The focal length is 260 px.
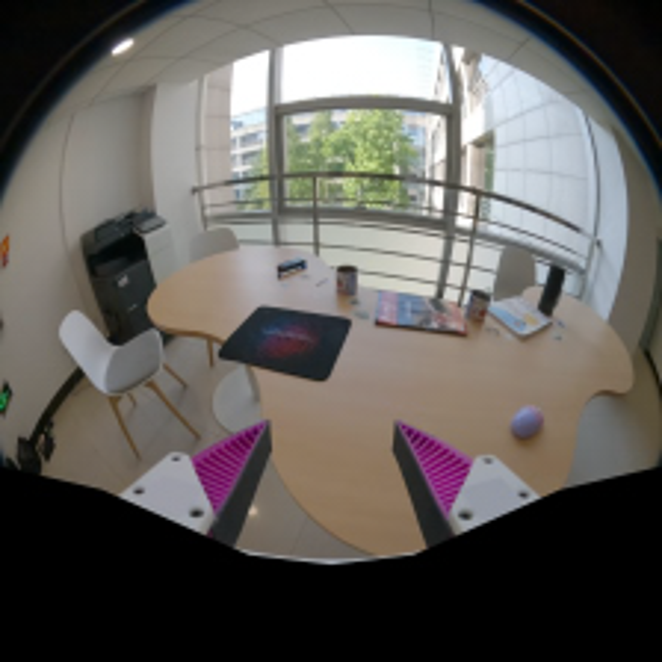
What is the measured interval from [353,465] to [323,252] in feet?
6.78

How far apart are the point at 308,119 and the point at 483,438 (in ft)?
7.75

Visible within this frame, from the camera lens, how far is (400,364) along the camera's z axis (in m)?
0.58

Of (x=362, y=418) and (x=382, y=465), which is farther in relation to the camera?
(x=362, y=418)

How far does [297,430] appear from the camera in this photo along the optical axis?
0.44 metres

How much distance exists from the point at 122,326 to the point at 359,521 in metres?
2.13

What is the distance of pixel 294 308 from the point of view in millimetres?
791

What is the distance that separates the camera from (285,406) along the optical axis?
0.49 meters

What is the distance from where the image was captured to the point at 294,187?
2.03 m

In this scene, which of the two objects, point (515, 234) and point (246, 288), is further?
point (515, 234)

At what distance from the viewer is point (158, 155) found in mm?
1492

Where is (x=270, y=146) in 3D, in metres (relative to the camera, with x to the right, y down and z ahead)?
(-0.533, -1.607, 1.790)

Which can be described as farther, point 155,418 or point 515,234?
point 515,234

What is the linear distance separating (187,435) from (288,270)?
105.8 centimetres

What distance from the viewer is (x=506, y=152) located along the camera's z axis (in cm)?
127.5

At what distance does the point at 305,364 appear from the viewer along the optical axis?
0.58 m

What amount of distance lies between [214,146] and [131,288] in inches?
73.06

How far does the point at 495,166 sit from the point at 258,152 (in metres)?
2.10

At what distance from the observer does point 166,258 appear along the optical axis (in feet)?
5.45

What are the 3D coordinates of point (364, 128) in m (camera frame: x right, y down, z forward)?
(0.264, -1.586, 1.556)

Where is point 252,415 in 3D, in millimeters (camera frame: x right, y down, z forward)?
(-435, 470, 1334)

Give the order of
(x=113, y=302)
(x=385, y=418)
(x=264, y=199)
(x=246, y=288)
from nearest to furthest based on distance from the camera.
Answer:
1. (x=385, y=418)
2. (x=246, y=288)
3. (x=113, y=302)
4. (x=264, y=199)

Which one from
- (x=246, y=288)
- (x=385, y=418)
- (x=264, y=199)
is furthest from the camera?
(x=264, y=199)
